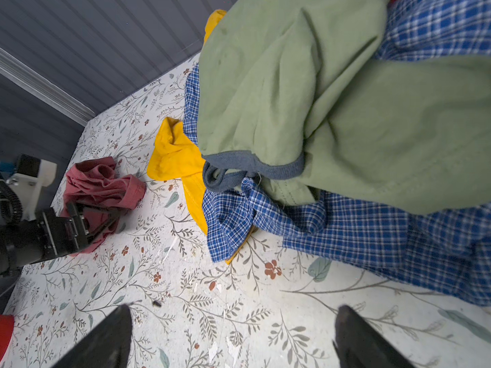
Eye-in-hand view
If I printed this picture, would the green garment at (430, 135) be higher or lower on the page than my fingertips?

In the picture, the green garment at (430, 135) appears higher than the fingertips.

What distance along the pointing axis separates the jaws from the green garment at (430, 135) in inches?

2.0 inches more.

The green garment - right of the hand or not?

Yep.

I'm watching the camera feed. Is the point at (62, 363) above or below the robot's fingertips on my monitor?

The point at (62, 363) appears below the robot's fingertips in the photo.

